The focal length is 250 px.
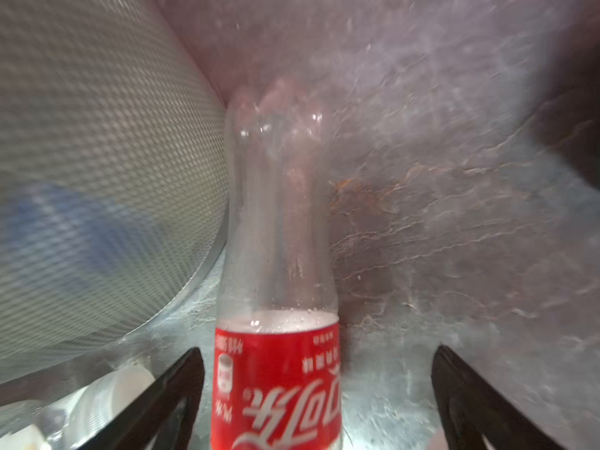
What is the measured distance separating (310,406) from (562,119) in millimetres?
211

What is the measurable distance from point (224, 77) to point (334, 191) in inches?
4.98

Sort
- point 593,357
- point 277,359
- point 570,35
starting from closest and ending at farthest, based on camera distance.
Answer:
point 277,359 < point 593,357 < point 570,35

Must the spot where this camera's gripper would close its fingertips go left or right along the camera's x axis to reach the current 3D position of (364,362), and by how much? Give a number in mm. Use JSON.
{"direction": "right", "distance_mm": 34}

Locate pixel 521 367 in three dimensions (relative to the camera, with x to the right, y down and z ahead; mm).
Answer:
(123, 74, 134)

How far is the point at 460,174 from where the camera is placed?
0.156 meters

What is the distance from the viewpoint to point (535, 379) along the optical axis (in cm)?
13.2

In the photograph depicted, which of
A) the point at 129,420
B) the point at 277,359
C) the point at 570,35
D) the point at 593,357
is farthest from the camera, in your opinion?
the point at 570,35

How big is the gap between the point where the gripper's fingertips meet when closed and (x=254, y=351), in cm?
2.5

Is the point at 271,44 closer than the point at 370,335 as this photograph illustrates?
No

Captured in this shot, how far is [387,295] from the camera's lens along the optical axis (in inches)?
6.08

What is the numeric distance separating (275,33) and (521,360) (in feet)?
0.869

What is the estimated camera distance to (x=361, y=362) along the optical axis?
0.152m

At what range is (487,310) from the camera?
0.466ft

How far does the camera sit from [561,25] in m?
0.155

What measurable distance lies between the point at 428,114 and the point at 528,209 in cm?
8.3

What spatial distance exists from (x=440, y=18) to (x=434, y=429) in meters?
0.251

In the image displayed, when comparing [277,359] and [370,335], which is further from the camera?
[370,335]

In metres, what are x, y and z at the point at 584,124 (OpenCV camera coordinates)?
(0.176, -0.058, 0.144)

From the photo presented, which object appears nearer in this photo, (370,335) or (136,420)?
(136,420)

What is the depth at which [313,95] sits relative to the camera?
185mm

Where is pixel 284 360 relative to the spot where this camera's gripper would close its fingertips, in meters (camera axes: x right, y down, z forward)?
(-0.011, 0.003, 0.008)

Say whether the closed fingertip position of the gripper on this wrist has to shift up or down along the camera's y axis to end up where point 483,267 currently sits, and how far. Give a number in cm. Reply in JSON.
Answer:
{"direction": "up", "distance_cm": 2.5}

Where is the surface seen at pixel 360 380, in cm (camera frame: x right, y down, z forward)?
(3.7, 8.6, 15.0)

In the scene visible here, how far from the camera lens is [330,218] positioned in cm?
16.9

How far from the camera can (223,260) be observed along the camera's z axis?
0.180m

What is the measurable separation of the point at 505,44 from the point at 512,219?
11.4 centimetres
